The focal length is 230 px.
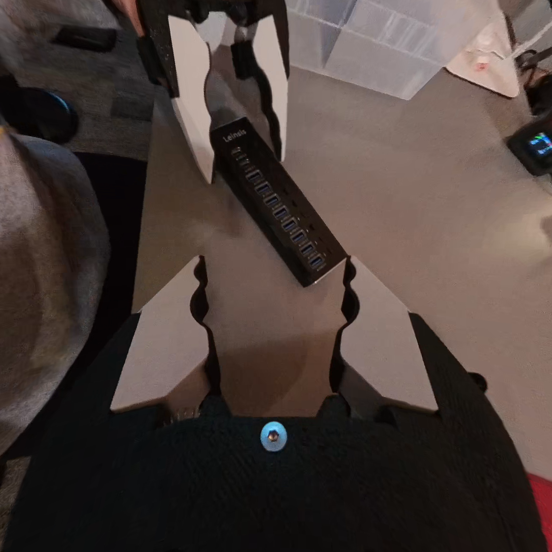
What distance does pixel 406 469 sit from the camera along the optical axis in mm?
45

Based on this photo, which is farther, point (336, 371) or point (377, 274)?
point (377, 274)

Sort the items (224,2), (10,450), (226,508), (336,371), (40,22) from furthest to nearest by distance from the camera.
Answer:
(10,450) > (40,22) > (224,2) > (336,371) > (226,508)

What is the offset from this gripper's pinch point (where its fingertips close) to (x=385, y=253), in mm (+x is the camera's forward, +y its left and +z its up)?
(105, -123, 11)

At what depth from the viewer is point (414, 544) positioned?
0.037 m

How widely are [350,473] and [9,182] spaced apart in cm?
26.5

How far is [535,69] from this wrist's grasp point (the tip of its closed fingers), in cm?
67.4

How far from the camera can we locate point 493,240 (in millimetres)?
307

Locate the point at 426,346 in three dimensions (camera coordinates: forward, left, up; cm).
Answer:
(7.5, -4.9, -2.3)

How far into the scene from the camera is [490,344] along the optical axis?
26.9 centimetres

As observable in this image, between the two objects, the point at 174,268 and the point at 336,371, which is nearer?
the point at 336,371

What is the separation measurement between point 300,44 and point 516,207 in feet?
1.191

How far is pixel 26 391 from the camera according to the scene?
0.714ft

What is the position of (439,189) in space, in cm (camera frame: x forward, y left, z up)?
(30.2, -21.2, 11.3)

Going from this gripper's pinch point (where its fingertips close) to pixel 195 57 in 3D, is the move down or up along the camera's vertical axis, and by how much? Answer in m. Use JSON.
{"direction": "up", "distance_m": 0.135}

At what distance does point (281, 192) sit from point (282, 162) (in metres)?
0.057

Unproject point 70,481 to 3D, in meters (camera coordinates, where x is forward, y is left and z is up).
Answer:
(0.047, 0.042, -0.042)

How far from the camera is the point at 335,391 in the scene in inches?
3.11

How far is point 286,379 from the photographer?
0.203 m

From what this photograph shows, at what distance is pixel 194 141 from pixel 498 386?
396 mm

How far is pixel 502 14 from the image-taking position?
436 mm

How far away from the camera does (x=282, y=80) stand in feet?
0.648

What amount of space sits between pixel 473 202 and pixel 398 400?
0.369m

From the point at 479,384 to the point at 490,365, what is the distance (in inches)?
1.18

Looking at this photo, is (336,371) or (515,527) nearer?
(515,527)

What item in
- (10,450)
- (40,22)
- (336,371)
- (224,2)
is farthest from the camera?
(10,450)

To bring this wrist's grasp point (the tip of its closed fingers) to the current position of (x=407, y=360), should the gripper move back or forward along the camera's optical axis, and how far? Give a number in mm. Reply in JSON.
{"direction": "back", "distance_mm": 83}
